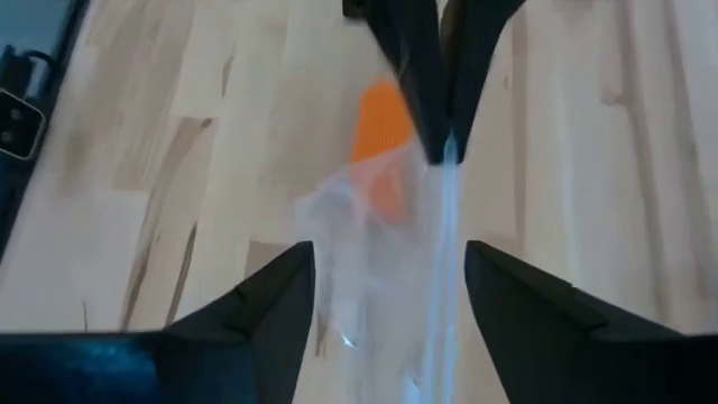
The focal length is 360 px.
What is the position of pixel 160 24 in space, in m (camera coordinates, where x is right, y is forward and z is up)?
(-0.184, 0.337, 0.165)

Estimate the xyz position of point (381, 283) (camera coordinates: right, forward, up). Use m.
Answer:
(0.019, 0.289, -0.066)

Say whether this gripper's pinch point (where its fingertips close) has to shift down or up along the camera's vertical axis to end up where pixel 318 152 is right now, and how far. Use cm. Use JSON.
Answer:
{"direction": "up", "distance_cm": 6.0}

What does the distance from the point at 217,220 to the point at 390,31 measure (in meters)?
0.218

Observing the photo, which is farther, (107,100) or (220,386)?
(107,100)

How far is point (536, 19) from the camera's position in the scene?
0.365 m

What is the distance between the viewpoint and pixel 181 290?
27.8 centimetres

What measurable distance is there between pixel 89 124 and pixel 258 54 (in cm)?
15.7

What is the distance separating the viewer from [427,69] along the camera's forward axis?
11.9cm

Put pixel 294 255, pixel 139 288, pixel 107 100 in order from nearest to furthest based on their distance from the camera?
pixel 294 255
pixel 139 288
pixel 107 100

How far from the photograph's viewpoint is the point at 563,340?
6.4cm

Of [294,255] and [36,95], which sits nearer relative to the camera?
[294,255]

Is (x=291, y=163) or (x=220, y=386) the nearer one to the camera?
(x=220, y=386)

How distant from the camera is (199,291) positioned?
279 millimetres

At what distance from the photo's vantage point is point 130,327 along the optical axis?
0.268m

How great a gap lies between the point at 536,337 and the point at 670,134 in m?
0.384

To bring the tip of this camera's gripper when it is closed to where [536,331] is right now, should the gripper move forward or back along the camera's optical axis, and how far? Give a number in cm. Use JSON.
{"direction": "back", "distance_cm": 3.8}

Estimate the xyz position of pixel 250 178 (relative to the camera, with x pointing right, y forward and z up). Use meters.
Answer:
(-0.090, 0.305, 0.018)

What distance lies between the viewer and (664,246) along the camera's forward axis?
312mm

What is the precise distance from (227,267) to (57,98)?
0.213 meters

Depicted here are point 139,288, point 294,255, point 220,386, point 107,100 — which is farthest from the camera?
point 107,100

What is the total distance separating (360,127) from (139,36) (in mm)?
221

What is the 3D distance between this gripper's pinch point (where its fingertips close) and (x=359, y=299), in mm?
186

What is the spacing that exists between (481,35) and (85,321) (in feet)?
1.045

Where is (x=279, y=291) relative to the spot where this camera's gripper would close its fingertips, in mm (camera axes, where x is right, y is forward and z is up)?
(-26, -37, 0)

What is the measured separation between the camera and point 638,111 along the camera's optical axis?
0.344 meters

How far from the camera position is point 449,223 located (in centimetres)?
30.5
